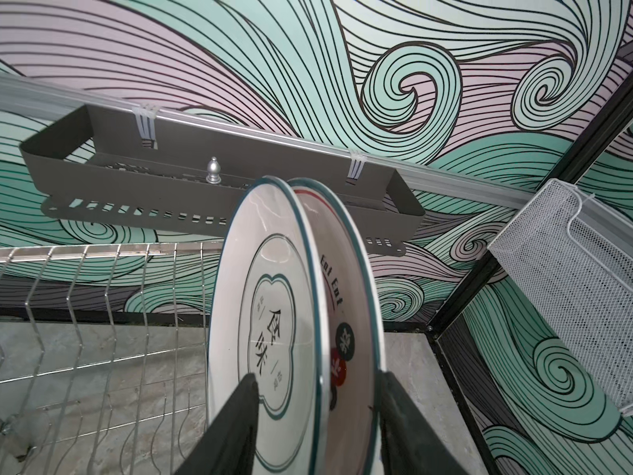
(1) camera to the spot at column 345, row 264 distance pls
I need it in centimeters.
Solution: 11.2 centimeters from the camera.
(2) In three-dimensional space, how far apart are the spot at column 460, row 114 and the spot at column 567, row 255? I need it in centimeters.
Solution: They're about 24.9 centimeters apart.
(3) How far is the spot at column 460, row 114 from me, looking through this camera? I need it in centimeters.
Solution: Approximately 40.0 centimeters.
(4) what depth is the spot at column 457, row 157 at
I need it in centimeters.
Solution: It's 44.5 centimeters away.
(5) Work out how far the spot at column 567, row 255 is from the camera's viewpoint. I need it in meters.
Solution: Maybe 0.389 meters.
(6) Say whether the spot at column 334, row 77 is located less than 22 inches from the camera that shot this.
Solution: Yes.
